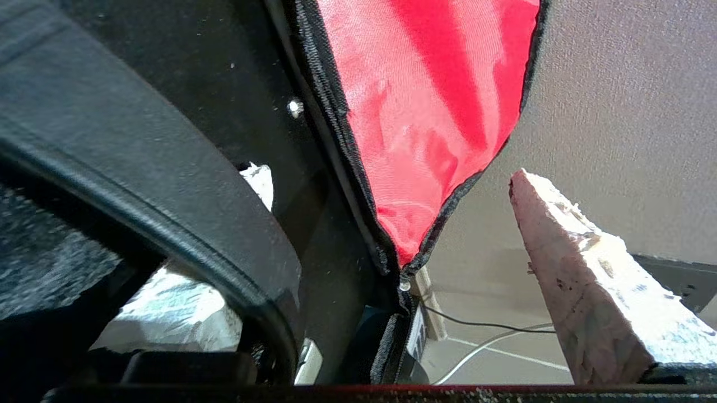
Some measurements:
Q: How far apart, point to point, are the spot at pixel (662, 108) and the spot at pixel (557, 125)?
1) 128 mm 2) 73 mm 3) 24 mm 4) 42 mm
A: 2) 73 mm
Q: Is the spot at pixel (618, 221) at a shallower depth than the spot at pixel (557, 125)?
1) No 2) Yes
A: 1) No
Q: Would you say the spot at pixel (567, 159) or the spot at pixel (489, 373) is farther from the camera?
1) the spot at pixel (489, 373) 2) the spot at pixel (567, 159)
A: 1) the spot at pixel (489, 373)
